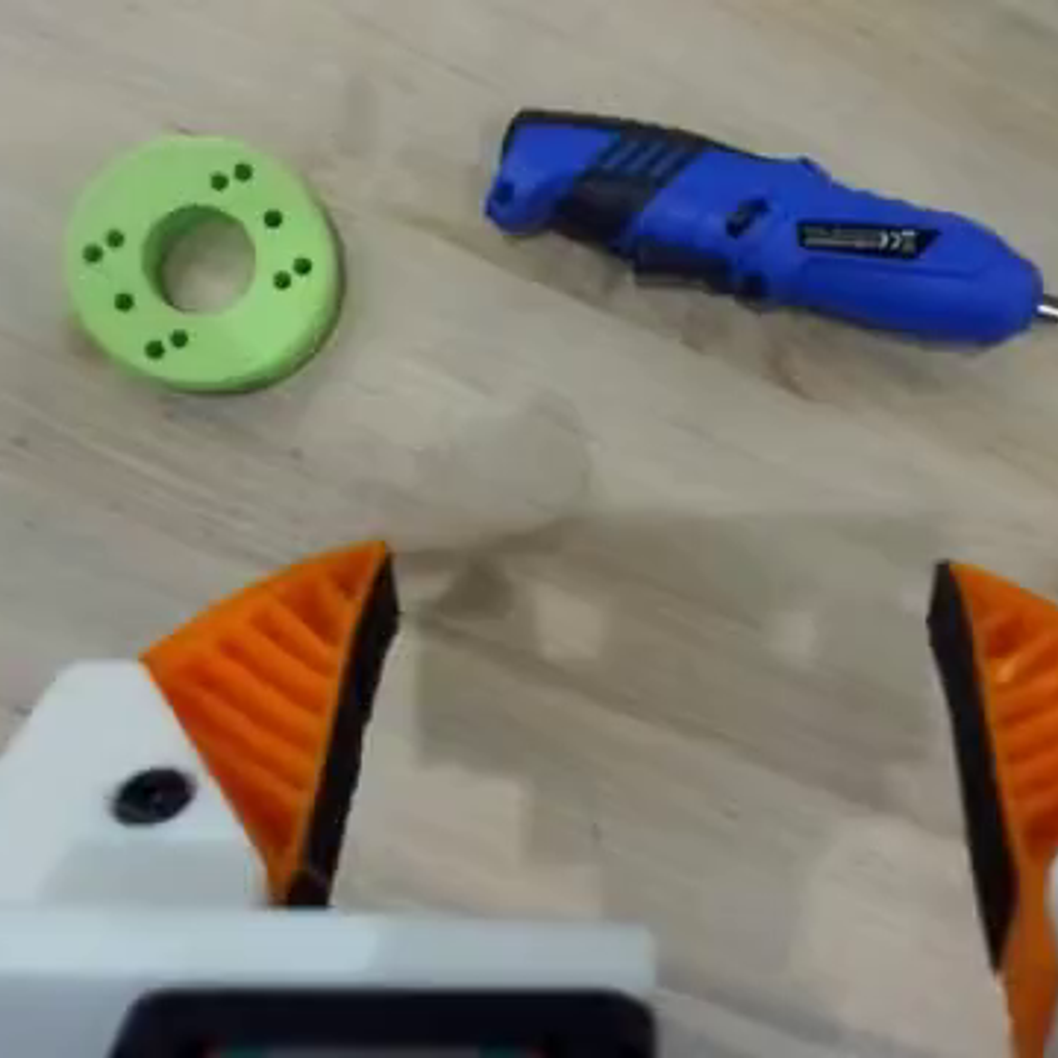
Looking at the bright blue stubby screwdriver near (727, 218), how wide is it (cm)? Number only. 5.2
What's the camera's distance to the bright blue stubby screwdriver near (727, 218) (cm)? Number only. 37.3
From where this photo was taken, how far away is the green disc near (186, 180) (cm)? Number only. 36.8
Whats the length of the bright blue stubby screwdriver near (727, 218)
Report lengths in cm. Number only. 20.1
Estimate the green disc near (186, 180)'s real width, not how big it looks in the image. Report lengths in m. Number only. 0.090
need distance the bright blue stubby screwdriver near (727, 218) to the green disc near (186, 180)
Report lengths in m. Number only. 0.186
